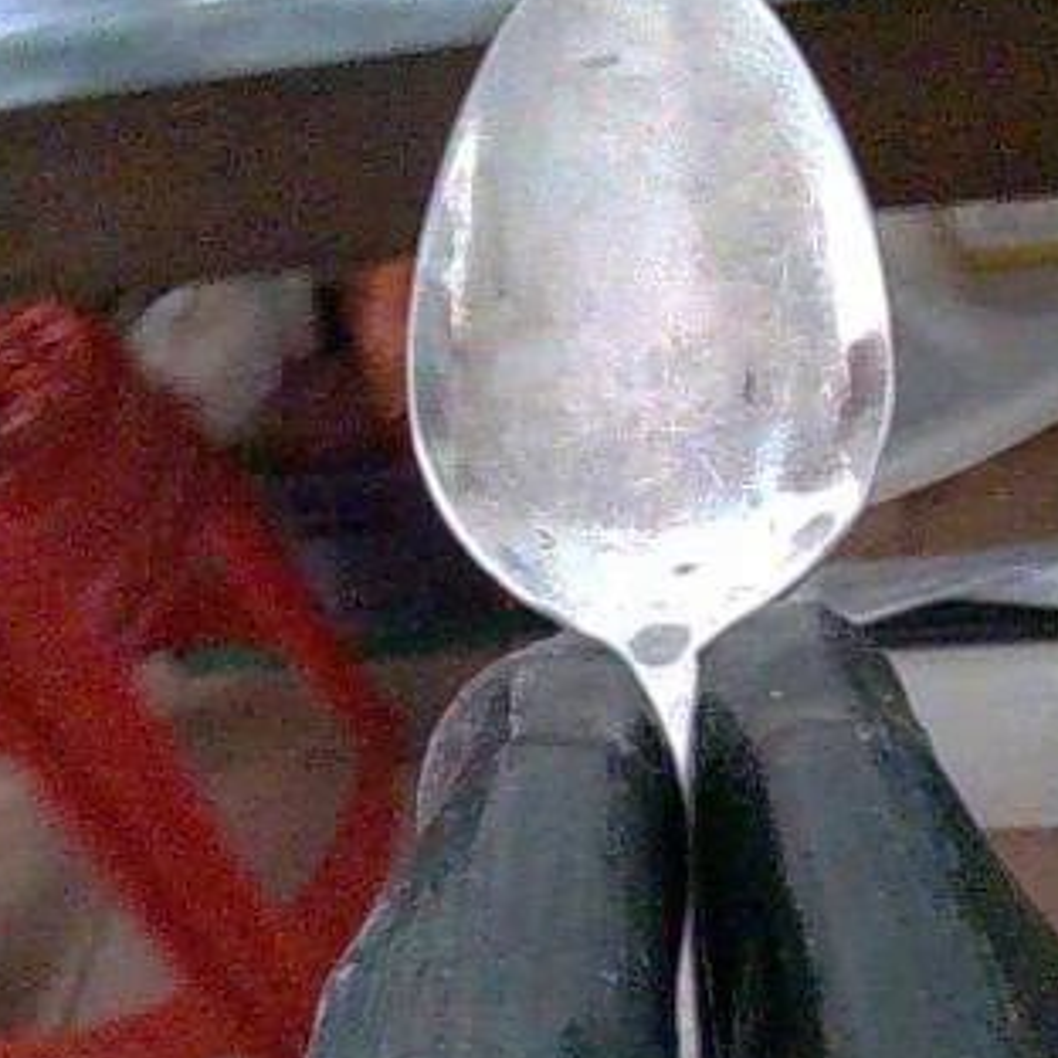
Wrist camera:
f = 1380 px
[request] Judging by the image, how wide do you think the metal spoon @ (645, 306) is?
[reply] I'd put it at 1.8 in.
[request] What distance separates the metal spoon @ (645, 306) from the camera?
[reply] The camera is 4.6 in from the metal spoon @ (645, 306).
